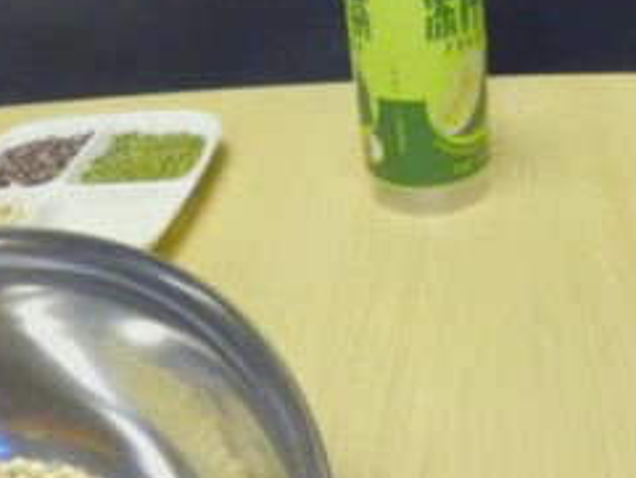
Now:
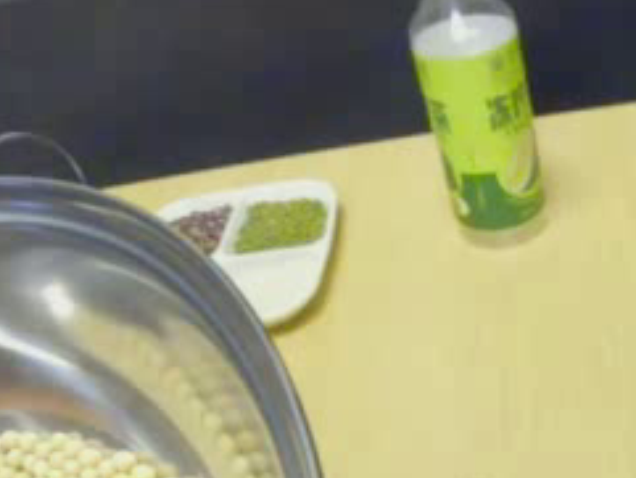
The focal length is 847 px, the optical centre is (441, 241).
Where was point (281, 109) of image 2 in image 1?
[193, 51]
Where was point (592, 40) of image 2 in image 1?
[573, 1]
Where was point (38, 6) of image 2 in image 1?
out of view
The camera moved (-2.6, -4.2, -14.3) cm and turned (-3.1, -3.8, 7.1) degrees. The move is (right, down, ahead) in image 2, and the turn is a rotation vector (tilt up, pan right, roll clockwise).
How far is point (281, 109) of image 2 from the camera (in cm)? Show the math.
In image 1: (193, 51)
Lens distortion: too large to triangulate
Depth by eye ≈ 79.9 cm
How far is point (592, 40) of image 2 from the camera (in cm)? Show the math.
In image 1: (573, 1)
Lens distortion: too large to triangulate
Depth by eye ≈ 75.2 cm
